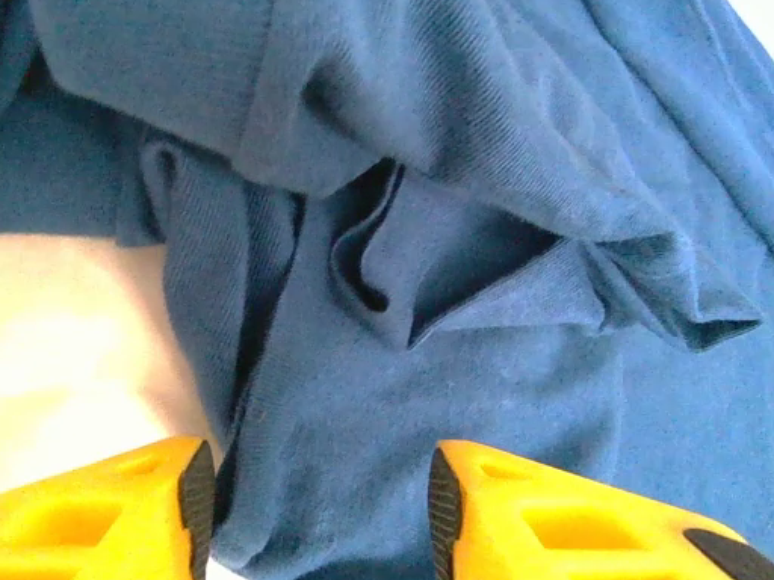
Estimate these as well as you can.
To reach the navy cloth at (458,144), how far do I go left or right, up or down, forward or back (inches)? 0.9 inches right, 1.8 inches up, 1.0 inches forward
